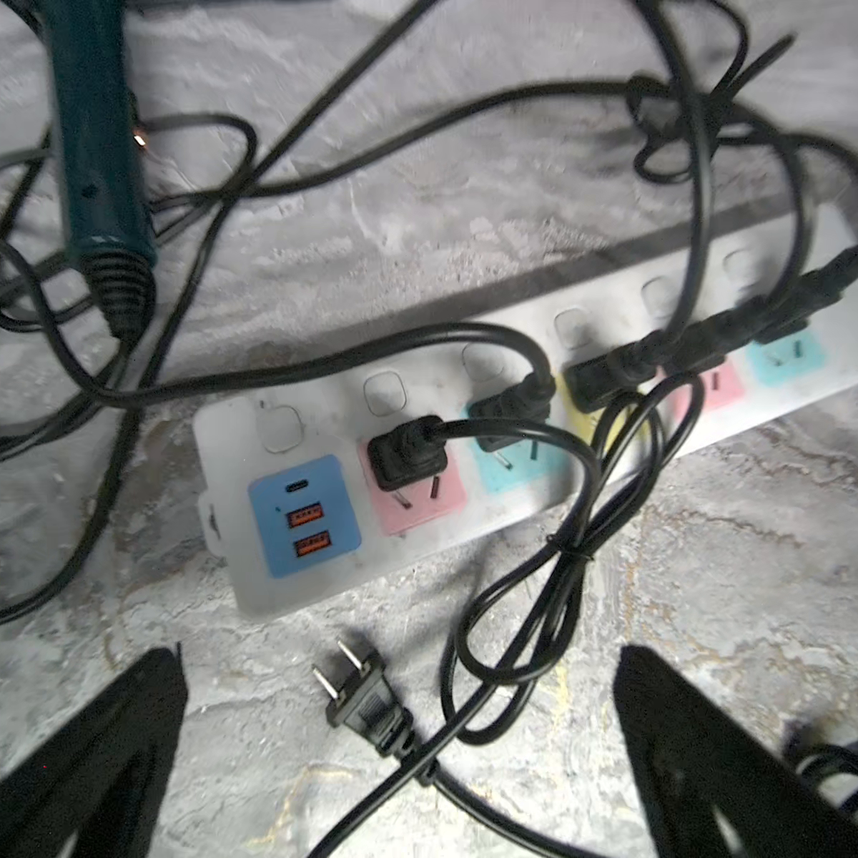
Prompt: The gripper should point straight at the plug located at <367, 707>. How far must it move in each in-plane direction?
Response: Left by 1.3 cm and down by 8.4 cm.

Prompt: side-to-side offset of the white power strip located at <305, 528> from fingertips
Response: Left by 3.5 cm.

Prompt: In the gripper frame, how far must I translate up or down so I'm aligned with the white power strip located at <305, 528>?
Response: Down by 2.8 cm.

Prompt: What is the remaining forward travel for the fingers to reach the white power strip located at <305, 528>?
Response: About 7.4 cm.

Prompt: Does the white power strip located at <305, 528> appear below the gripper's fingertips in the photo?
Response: No.

